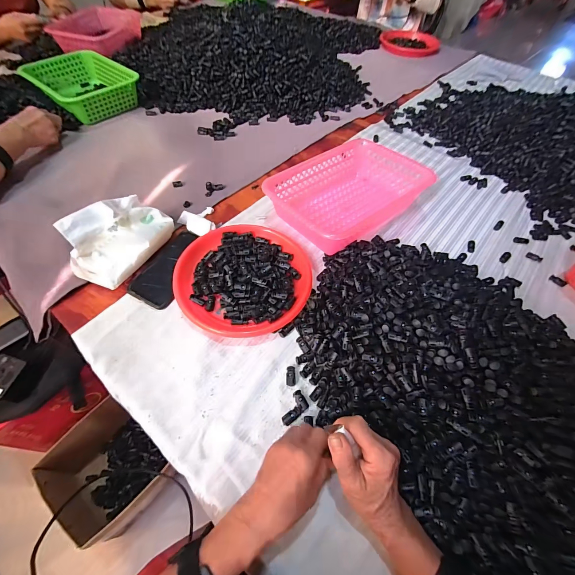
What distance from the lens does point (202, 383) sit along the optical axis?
419mm

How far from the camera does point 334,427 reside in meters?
0.309

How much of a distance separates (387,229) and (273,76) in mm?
612

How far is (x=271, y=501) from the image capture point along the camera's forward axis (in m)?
0.287

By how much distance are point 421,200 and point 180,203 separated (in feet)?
1.745

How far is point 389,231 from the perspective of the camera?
599 millimetres

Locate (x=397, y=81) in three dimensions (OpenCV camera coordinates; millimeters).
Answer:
(391, -730, 1030)

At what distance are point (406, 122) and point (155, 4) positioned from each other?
1394 millimetres

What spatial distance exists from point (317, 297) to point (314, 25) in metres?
1.239

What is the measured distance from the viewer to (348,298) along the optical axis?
47.3 centimetres

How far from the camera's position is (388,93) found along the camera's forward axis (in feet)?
3.190

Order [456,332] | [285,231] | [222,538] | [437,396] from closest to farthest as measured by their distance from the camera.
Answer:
[222,538] < [437,396] < [456,332] < [285,231]

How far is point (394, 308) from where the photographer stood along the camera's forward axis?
1.413 ft

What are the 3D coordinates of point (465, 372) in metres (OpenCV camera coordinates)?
(0.230, 0.109, 0.376)

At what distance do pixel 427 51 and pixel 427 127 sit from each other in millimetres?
633

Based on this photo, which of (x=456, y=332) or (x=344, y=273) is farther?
(x=344, y=273)

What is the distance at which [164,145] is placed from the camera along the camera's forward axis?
0.729 meters

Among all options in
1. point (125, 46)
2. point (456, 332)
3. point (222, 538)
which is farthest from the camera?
point (125, 46)

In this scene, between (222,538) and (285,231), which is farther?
(285,231)

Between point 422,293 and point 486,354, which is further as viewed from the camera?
point 422,293

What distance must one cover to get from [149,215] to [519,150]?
0.875 m

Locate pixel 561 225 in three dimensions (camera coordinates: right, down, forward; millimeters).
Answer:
(592, -134, 627)

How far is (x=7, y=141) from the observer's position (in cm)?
60.1
